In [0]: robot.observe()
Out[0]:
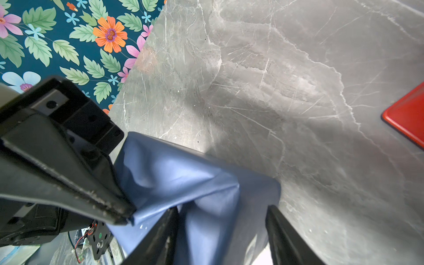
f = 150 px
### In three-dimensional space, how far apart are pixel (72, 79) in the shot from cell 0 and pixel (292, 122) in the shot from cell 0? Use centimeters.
roughly 67.0cm

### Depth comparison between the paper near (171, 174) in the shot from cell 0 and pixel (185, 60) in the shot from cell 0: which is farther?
pixel (185, 60) in the shot from cell 0

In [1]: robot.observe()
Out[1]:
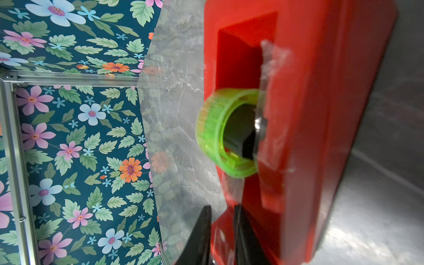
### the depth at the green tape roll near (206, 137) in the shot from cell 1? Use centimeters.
roughly 6.6cm

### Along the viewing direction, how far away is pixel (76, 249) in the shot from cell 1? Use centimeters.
roughly 56.7cm

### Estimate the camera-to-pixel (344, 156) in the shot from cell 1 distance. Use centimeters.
roughly 7.8cm

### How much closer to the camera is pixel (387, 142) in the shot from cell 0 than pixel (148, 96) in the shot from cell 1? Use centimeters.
35.6cm

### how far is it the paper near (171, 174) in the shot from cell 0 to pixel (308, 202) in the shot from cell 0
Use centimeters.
roughly 15.5cm

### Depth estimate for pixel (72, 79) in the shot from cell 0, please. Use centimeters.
roughly 48.6cm

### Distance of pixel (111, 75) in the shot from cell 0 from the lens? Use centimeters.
roughly 54.9cm

